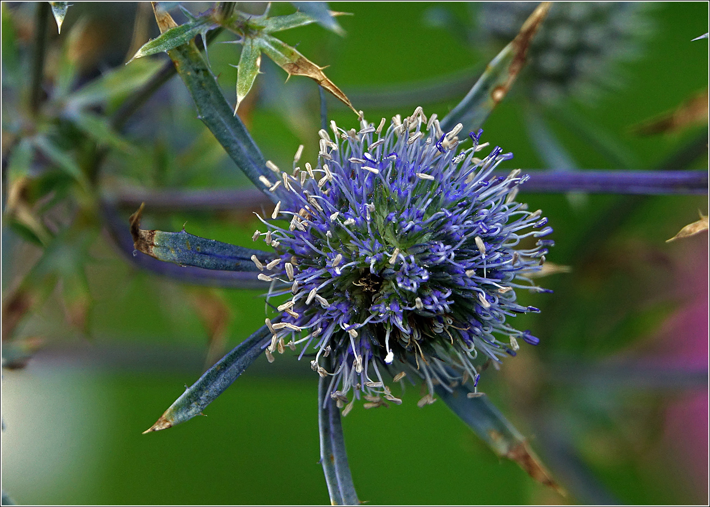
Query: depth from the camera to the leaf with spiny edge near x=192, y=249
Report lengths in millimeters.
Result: 63 mm.
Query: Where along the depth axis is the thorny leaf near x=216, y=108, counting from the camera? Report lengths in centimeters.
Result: The thorny leaf near x=216, y=108 sits about 6 cm away.
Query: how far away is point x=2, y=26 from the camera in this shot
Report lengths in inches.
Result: Approximately 3 in.
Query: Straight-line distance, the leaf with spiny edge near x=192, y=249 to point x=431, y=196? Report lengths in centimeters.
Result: It comes to 2 cm.
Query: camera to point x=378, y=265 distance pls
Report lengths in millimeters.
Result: It's about 65 mm away.
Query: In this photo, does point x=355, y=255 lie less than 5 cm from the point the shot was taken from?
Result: nope
